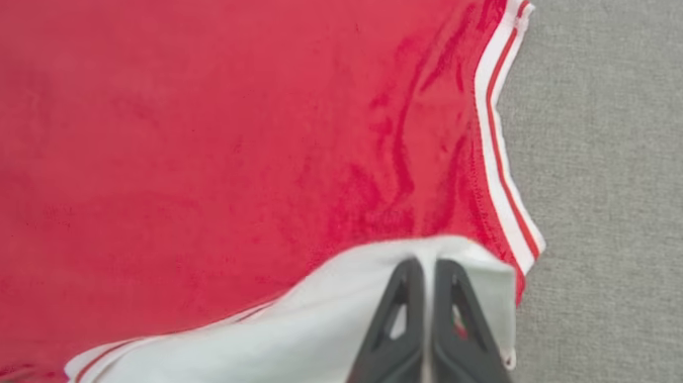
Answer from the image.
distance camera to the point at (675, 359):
18.0 centimeters.
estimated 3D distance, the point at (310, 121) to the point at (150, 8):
12.0 centimeters.
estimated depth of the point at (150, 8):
30.1 centimeters.
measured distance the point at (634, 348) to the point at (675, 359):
1.8 centimeters.
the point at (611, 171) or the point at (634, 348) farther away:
The point at (611, 171).
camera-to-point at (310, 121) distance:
25.0 centimeters.
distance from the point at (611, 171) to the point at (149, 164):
21.7 centimeters.
